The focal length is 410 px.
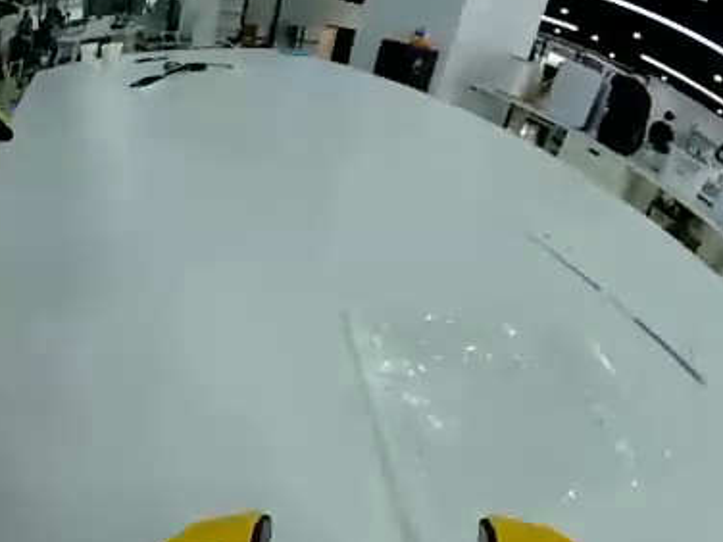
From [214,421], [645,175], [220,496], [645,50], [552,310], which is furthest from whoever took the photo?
[645,50]

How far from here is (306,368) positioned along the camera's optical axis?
8.83 inches

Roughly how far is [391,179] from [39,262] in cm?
39.3

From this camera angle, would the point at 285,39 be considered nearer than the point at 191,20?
No

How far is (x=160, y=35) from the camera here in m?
4.641

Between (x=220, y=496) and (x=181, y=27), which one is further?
(x=181, y=27)

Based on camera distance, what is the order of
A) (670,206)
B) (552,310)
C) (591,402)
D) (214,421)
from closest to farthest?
(214,421) < (591,402) < (552,310) < (670,206)

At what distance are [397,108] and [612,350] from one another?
0.751 m

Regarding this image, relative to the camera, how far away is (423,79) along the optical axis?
259.4cm

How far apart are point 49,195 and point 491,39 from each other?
3043 mm

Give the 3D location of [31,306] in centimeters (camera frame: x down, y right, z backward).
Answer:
(1.5, -22.2, -20.7)

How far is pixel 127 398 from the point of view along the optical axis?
17.8 centimetres

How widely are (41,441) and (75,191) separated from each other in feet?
0.944

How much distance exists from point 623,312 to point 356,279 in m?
0.299

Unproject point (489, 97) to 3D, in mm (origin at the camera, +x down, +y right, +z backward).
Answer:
(-1298, 912, -2680)

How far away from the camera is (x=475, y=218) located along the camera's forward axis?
46.1 centimetres

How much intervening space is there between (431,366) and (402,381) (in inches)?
1.02

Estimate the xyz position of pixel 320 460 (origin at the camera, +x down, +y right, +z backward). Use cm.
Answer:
(9.0, -2.0, -17.8)

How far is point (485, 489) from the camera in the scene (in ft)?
0.595

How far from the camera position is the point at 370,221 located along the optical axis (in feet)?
1.273

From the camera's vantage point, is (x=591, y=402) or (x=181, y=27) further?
(x=181, y=27)

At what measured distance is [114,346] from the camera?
20.2 cm

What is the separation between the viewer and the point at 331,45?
3.428m
